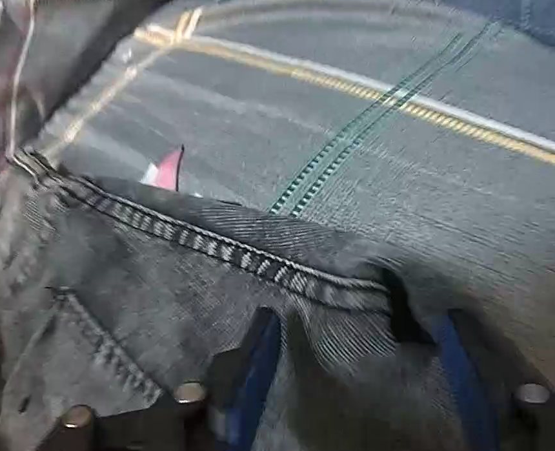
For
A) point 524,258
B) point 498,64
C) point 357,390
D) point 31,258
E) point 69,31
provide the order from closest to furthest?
point 357,390
point 524,258
point 31,258
point 498,64
point 69,31

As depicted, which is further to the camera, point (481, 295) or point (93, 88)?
point (93, 88)

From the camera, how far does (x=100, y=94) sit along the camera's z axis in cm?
31.7

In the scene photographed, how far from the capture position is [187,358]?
13.3cm

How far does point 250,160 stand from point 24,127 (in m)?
0.266

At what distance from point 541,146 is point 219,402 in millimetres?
188

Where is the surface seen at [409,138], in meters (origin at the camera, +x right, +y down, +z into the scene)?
(0.066, -0.044, 0.189)

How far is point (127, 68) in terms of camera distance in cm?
32.5

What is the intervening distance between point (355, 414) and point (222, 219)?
9.0 centimetres

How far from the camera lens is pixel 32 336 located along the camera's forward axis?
152mm

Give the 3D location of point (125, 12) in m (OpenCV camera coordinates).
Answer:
(-0.169, -0.215, 0.352)

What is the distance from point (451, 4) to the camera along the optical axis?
0.239 metres

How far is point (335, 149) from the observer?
7.77 inches

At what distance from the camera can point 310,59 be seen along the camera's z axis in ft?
0.805

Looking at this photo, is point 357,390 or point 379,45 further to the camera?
point 379,45

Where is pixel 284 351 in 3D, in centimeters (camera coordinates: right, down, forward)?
(0.1, 4.2, 13.0)

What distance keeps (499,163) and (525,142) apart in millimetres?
23

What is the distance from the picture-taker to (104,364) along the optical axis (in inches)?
5.43

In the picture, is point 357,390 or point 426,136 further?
point 426,136

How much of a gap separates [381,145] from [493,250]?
0.077 meters

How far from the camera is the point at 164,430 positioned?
7.2 centimetres

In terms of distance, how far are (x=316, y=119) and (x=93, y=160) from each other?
0.160 m

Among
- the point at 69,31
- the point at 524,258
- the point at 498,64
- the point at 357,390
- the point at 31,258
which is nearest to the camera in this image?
the point at 357,390
